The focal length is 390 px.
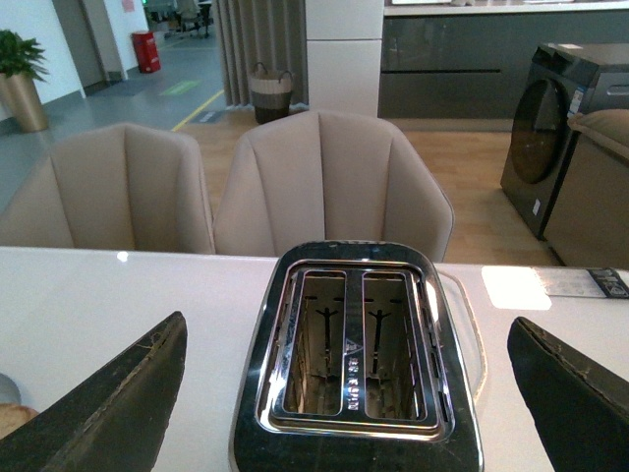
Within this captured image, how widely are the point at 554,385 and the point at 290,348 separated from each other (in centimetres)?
22.5

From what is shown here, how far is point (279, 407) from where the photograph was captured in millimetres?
247

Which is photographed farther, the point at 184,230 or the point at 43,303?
the point at 184,230

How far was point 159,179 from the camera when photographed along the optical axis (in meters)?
0.805

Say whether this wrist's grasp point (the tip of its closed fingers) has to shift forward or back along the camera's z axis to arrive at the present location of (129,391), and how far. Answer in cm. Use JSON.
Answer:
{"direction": "back", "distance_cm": 2.7}

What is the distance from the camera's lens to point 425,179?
0.818 meters

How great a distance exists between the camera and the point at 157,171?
0.805 meters

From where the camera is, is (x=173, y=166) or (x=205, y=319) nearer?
(x=205, y=319)

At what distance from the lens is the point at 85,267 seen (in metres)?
0.697

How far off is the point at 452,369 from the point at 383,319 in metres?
0.120

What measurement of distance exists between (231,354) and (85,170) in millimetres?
573

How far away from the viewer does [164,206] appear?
31.94 inches

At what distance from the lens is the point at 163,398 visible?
3.41 inches

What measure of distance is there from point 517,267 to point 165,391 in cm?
68.4

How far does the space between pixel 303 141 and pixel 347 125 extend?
102mm

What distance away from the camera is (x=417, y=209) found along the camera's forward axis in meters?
0.832

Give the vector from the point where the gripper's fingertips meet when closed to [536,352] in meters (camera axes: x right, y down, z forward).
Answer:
(0.042, 0.003, -0.012)

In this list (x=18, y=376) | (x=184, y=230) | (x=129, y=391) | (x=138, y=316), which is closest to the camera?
(x=129, y=391)

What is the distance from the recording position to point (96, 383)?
2.85 inches

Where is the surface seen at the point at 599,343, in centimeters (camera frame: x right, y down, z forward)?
(38.5, 14.0, 52.4)

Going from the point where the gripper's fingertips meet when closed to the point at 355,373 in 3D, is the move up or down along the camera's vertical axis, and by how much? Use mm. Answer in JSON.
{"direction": "down", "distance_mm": 66}

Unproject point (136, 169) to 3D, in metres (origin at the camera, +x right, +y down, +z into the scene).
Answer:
(-0.378, -0.150, 0.826)

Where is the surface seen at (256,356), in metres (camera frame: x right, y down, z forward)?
(-0.042, 0.084, 0.283)

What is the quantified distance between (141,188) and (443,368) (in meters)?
0.753

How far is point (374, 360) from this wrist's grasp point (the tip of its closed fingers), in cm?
33.7

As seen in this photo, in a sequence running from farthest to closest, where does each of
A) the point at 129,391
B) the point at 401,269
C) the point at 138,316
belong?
1. the point at 138,316
2. the point at 401,269
3. the point at 129,391

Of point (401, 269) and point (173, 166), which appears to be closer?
point (401, 269)
